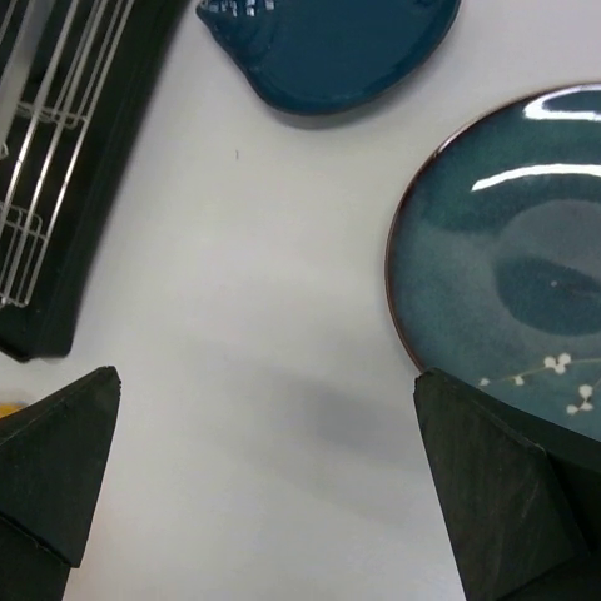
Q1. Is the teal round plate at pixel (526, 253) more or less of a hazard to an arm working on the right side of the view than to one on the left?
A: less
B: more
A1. B

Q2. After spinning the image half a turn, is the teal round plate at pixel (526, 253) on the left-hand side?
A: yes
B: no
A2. A

